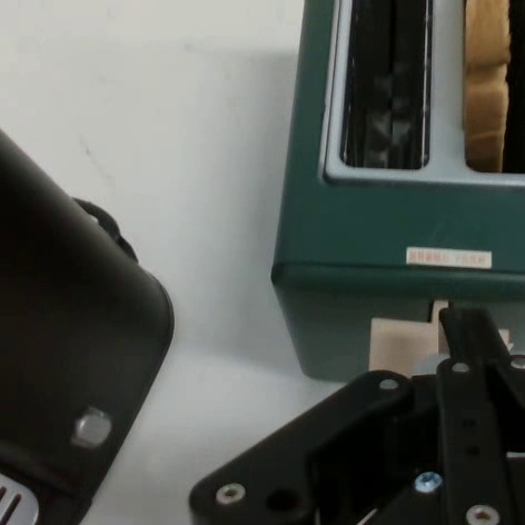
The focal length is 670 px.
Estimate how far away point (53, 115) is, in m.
0.473
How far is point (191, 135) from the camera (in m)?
0.463
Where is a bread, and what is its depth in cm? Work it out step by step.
Location: (486, 78)
Edges: (463, 86), (507, 86)
Span in the image = 507 − 463 = 44 px
Real span ≈ 1.6 cm
Distance from the camera = focal length × real span ÷ span in the image = 670 × 1.6 ÷ 44 = 24.4 cm
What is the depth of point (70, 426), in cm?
31.5
